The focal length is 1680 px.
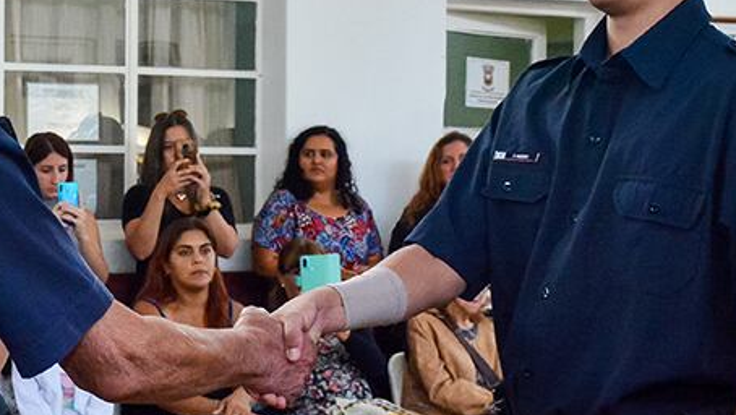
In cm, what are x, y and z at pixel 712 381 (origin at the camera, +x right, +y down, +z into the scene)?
(53, 27, 262)

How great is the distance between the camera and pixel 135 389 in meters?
2.38

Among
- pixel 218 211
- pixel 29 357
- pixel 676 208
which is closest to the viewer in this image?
pixel 29 357

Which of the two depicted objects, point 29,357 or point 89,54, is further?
point 89,54

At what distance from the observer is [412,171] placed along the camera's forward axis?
7701 mm

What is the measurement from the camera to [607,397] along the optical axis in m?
2.63

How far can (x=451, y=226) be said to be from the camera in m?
3.01

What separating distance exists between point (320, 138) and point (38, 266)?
16.6 feet

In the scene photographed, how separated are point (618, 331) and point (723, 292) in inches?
6.8

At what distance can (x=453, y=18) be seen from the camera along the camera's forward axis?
8.08 metres

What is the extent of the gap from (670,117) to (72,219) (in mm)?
3578

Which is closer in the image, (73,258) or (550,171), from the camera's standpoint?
(73,258)

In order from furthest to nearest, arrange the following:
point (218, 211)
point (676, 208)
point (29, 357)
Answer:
point (218, 211) → point (676, 208) → point (29, 357)

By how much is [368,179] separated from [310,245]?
29.6 inches

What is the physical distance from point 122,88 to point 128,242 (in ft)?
3.05

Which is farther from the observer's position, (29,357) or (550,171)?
(550,171)

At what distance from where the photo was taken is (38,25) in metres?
7.18

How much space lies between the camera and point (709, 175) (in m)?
2.63

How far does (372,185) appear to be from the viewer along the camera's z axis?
760cm

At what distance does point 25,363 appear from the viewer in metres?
2.19

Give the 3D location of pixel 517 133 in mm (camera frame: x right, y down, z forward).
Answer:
(260, -129, 2945)

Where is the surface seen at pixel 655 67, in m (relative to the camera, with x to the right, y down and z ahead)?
(0.46, -0.23, 2.74)

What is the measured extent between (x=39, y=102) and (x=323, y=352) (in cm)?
168
